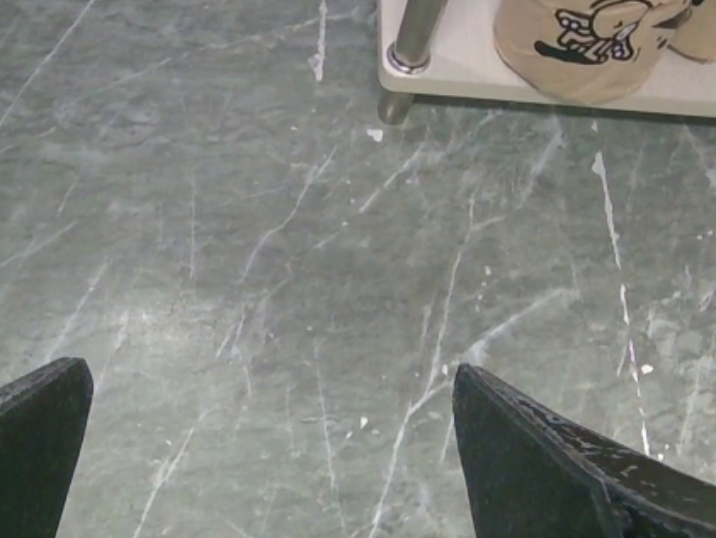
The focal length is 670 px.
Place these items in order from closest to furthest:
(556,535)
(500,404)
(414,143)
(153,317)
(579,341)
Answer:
(556,535) < (500,404) < (153,317) < (579,341) < (414,143)

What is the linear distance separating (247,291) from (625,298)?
274 mm

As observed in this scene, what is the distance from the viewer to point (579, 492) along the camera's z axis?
0.090m

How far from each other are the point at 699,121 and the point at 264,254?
0.379m

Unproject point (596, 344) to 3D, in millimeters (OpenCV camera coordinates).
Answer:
(167, 54, 483)

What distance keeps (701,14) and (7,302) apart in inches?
19.95

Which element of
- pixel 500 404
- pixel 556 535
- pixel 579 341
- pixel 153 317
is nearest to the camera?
pixel 556 535

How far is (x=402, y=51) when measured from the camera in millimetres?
462

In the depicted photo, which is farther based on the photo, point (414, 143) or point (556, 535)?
point (414, 143)

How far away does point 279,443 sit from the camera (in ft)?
1.381

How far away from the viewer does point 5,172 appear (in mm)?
463

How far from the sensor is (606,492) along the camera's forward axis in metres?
0.084

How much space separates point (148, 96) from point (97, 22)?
0.272 feet

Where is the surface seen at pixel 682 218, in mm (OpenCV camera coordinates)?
(249, -38, 538)

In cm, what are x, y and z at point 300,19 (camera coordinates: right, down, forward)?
(-4.9, -20.6, 55.8)

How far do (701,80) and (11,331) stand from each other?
1.693 feet

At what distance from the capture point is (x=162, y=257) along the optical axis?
0.457 m

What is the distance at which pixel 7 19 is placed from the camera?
0.513 metres

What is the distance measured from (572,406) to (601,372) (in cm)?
3.4

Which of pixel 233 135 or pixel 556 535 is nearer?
pixel 556 535

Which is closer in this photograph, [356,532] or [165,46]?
[356,532]

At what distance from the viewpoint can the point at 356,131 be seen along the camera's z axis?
1.714 ft

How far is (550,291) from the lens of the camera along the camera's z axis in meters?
0.494
